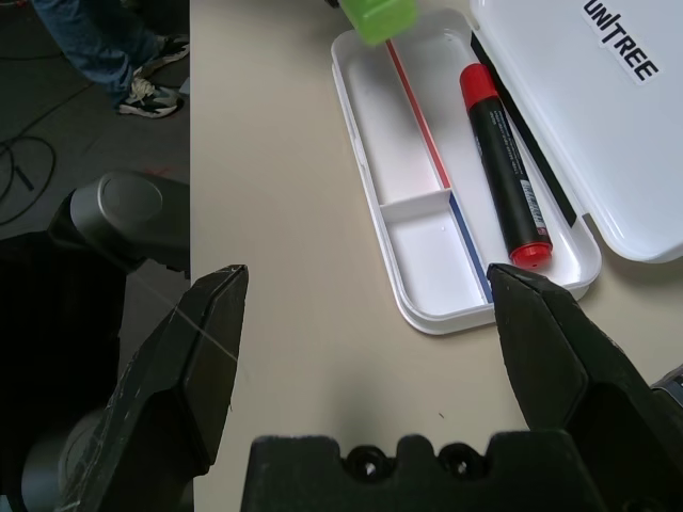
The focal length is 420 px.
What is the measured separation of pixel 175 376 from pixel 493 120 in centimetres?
19.0

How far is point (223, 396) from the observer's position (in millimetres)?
100

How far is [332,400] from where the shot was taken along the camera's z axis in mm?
176

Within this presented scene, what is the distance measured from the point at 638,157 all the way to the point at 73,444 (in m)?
0.380

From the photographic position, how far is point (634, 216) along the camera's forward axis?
160 mm

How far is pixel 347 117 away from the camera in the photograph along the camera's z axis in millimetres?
237

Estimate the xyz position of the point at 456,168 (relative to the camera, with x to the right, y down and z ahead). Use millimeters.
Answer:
(62, -45, 214)

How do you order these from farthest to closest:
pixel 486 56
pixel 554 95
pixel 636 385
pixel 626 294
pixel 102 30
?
pixel 102 30 > pixel 486 56 > pixel 554 95 > pixel 626 294 > pixel 636 385

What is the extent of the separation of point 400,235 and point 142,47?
149.0 cm

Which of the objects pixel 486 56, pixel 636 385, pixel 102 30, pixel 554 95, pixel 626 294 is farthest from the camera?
pixel 102 30

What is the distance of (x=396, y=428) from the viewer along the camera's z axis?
0.547 feet

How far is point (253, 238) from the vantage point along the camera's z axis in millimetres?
221

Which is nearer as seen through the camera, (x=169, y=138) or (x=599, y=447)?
(x=599, y=447)

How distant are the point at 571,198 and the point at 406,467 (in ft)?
0.547

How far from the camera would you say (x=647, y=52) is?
0.164m

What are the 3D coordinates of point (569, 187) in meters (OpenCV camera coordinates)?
(0.105, -0.031, 0.186)

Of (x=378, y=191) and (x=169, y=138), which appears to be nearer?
(x=378, y=191)

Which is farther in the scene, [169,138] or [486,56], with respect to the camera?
[169,138]

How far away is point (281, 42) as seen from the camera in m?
0.291

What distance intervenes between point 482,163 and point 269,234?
0.113 m

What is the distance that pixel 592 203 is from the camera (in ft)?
0.574

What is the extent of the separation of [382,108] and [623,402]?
0.205 m

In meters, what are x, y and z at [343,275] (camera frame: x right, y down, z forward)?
(0.004, 0.009, 0.202)
